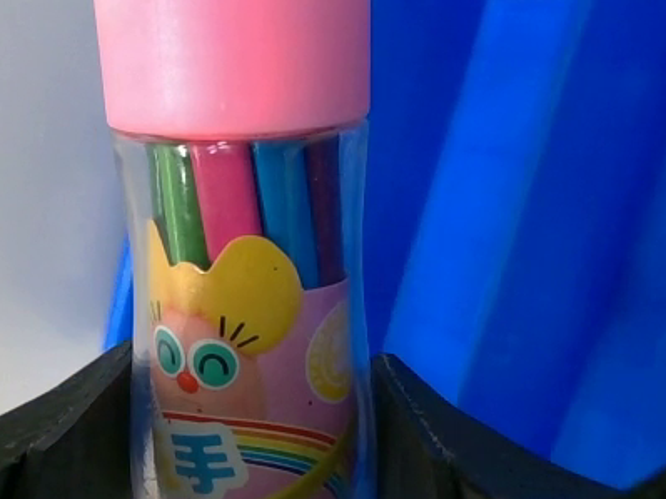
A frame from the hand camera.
Please tell me the depth of the spot at (611, 483) as seen from the camera. Measure in inches. Answer in JSON.
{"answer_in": 7.6}
How far does the camera sit from the spot at (398, 376) (inches)? Answer in JSON.
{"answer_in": 4.9}
As seen in the photo, which lies farther from the camera: the spot at (104, 24) or the spot at (386, 389)? Answer in JSON.
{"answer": "spot at (386, 389)"}
In this photo, does the pink cylinder at (246, 269) lie less than 2.2 inches from the point the shot was taken from? Answer in JSON.
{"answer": false}
distance from the spot at (398, 376) to the pink cylinder at (246, 269) (inches)? Answer in JSON.
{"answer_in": 1.6}
I want to know how far the spot at (22, 336) is from the camera. Measure in inches. Answer in JSON.
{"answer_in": 10.9}
From the camera, how far is the spot at (570, 15) (inches)? Answer in JSON.
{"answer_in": 8.5}
